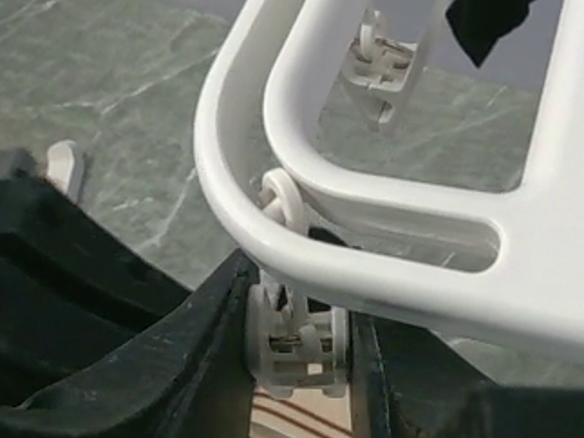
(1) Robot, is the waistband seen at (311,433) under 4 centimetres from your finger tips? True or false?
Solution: false
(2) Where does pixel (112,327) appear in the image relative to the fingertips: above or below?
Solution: below
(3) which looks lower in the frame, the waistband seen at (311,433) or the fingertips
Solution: the waistband seen at (311,433)
